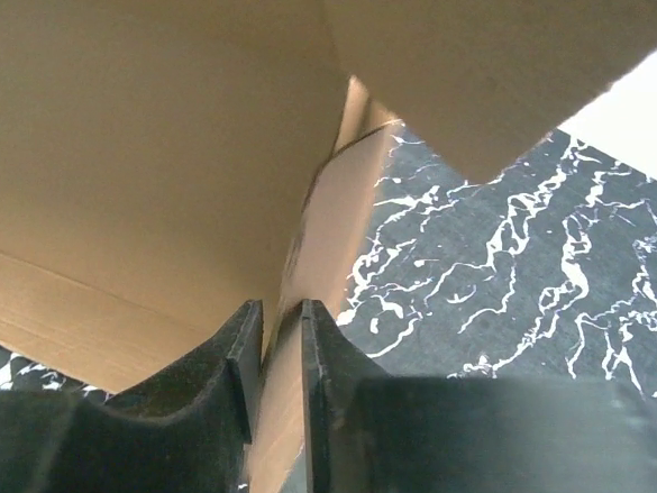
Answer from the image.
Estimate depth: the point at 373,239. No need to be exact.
approx. 38 centimeters

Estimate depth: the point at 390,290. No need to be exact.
approx. 35 centimeters

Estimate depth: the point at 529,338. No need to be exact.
approx. 34 centimeters

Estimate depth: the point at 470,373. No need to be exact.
approx. 31 centimeters

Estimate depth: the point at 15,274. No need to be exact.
approx. 29 centimeters

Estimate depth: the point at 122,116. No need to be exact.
approx. 21 centimeters

